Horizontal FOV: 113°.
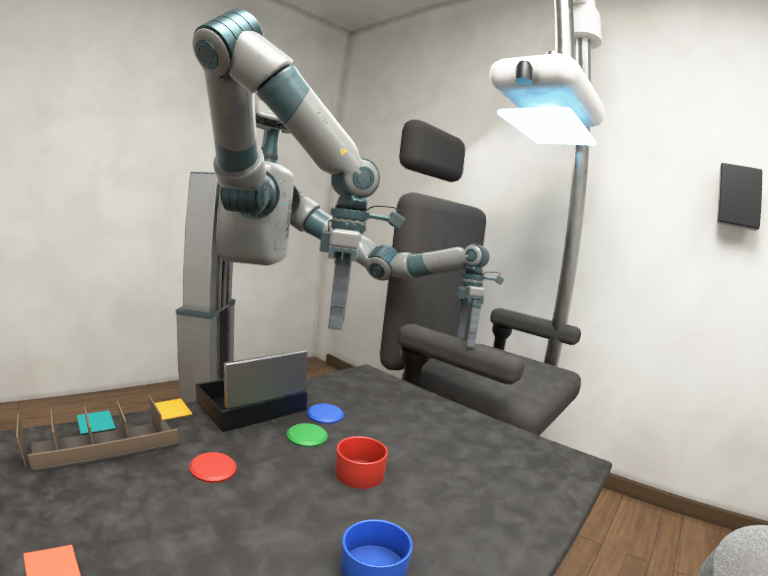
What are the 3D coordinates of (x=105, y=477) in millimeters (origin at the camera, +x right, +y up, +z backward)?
(-468, -319, -486)

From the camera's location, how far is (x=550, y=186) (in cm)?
199.9

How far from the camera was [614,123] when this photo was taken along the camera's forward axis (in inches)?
67.12

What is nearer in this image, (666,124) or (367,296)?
(666,124)

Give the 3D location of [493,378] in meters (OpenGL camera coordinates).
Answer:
(0.315, -0.260, -1.075)

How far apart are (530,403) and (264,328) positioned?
7.858ft

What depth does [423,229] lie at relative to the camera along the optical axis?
1.42 m

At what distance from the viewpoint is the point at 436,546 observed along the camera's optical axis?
0.49 m

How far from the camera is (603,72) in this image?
1.70m

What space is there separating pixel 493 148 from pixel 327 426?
198.8 cm

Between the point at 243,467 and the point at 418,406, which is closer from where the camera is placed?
the point at 243,467

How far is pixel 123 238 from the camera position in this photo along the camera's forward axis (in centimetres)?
211.5

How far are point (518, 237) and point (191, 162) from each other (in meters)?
2.17

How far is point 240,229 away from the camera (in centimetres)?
102.4

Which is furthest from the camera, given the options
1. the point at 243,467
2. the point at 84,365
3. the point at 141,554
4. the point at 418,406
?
the point at 84,365

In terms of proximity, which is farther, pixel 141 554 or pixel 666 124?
pixel 666 124

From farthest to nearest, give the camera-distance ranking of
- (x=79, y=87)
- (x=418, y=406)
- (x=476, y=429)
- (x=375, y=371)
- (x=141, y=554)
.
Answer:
(x=79, y=87) → (x=375, y=371) → (x=418, y=406) → (x=476, y=429) → (x=141, y=554)

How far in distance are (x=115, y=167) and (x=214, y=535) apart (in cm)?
238.1

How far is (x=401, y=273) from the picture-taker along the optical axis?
1.29 meters

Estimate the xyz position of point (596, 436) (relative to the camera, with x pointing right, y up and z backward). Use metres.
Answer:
(1.180, -0.824, -1.843)

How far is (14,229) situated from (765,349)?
4066mm

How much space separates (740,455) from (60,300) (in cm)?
394.5

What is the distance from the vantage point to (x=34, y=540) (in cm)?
30.0
